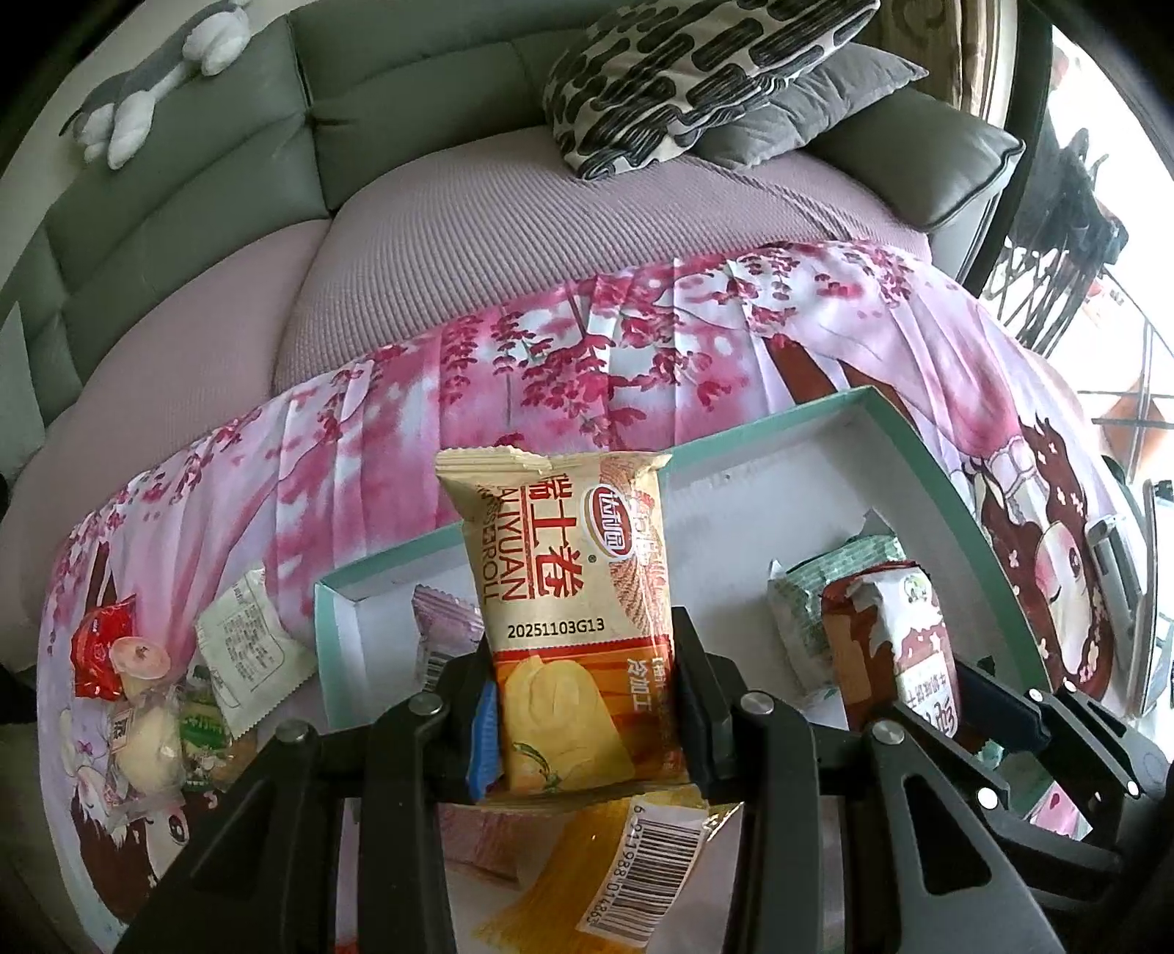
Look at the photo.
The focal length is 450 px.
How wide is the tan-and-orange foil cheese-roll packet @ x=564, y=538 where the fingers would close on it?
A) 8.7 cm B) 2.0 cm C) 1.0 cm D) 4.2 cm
D)
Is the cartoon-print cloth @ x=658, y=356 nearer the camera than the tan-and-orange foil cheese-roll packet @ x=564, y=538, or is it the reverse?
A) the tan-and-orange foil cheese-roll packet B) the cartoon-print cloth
A)
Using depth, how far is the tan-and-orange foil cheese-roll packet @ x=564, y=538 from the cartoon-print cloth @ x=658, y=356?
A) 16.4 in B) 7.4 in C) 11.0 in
B)
